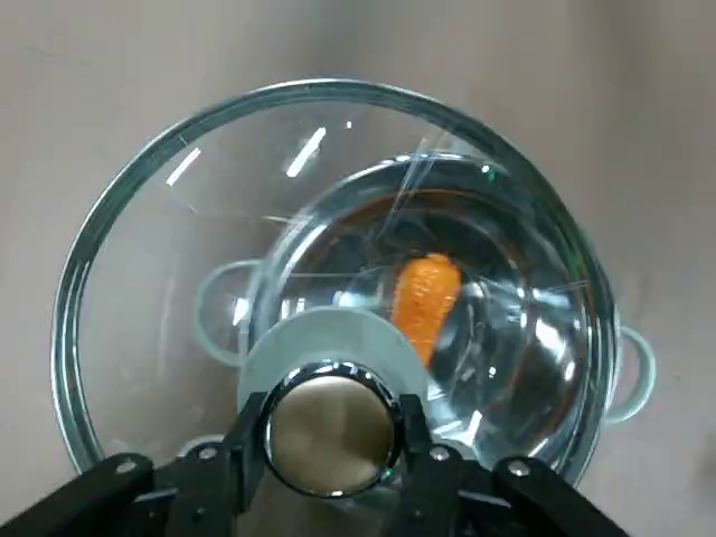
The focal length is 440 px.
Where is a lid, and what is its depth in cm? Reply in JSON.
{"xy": [165, 313], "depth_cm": 34.4}
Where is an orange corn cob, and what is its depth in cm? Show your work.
Location: (429, 282)
Opposite edges: (395, 294), (446, 315)
Apparent span = sqrt((446 - 395)^2 + (315 - 294)^2) = 55 px
Real span ≈ 3.8 cm
Distance = focal length * real span / apparent span = 440 * 3.8 / 55 = 30.4 cm
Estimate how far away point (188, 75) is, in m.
0.38
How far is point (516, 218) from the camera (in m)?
0.21
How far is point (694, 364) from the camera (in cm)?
42.1
